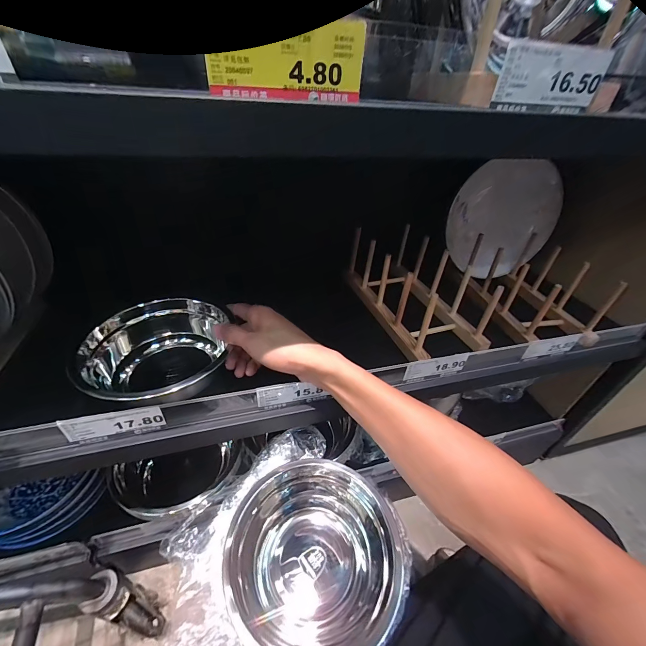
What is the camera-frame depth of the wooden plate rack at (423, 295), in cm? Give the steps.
Edges: (352, 241), (491, 346)
Real span across the view ≈ 28.7 cm
Apparent span = √((491 - 352)² + (346 - 241)²) = 174 px
Focal length ≈ 300 px
Depth = focal length × real span / apparent span = 300 × 28.7 / 174 = 49.5 cm
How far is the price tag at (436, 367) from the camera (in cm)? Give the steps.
Edges: (404, 372), (466, 361)
Real span across the view ≈ 8.4 cm
Apparent span = √((466 - 404)² + (372 - 361)²) = 63 px
Depth = focal length × real span / apparent span = 300 × 8.4 / 63 = 40.0 cm
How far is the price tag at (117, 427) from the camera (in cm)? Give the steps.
Edges: (62, 433), (163, 416)
Real span across the view ≈ 10.7 cm
Apparent span = √((163 - 62)² + (433 - 416)²) = 102 px
Depth = focal length × real span / apparent span = 300 × 10.7 / 102 = 31.5 cm
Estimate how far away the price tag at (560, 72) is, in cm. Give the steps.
Edges: (499, 72), (601, 85)
Real span across the view ≈ 7.4 cm
Apparent span = √((601 - 499)² + (85 - 72)²) = 103 px
Depth = focal length × real span / apparent span = 300 × 7.4 / 103 = 21.6 cm
